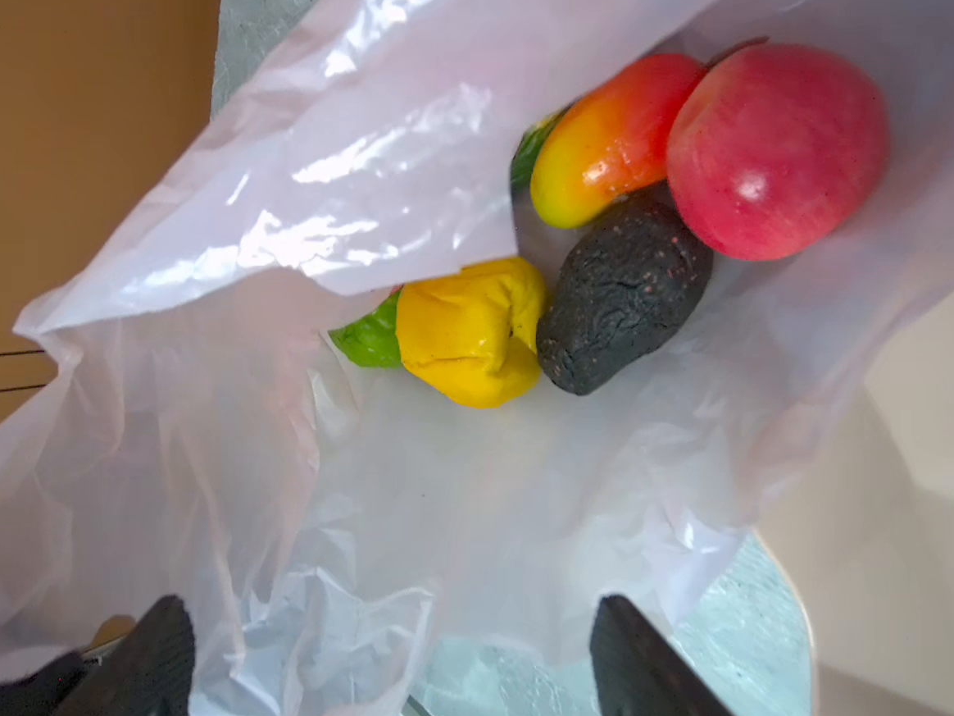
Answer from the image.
Starting from the centre of the picture, which direction leads away from the dark avocado, left or right?
left
If the camera image were mistakenly flipped horizontally, would the red apple appear to the left or right of the gripper?
left
Suppose the yellow-orange pepper located at [470, 316] is centered in the frame; which way should the camera turn to center the red apple instead, right or left?
right
With two side-by-side cameras at this spot, which would have the bigger pixel offset between views: the red apple or the yellow-orange pepper located at [470, 316]?
the red apple
Drag the dark avocado horizontally toward the nearest side edge of the frame. Which of its sides is at the front, left or right?
right
If you moved straight from the lens to each object at the same pace, which trip, to the yellow-orange pepper located at [470, 316] or the red apple, would be slower?
the yellow-orange pepper
